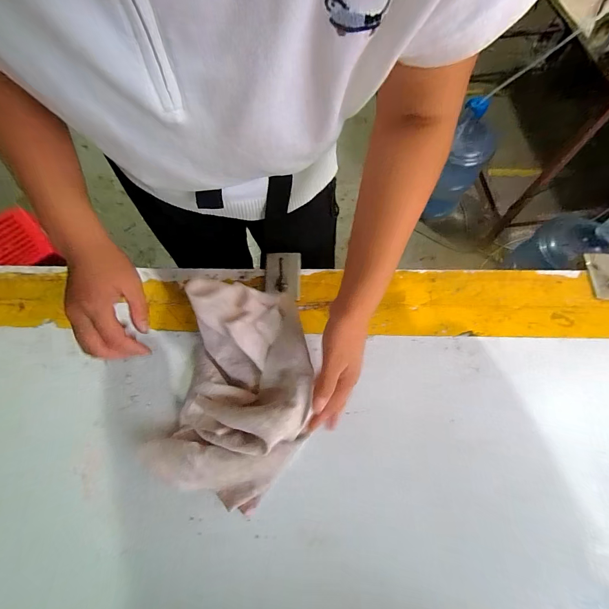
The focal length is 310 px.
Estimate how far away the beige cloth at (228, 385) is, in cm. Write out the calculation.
Edges: (284, 295), (228, 510)
Physical size ≈ 26.9 cm
Size in the image = √((284 − 228)² + (510 − 295)²) = 222 px
Distance = focal length × physical size / size in the image = 310 × 26.9 / 222 = 37.6 cm
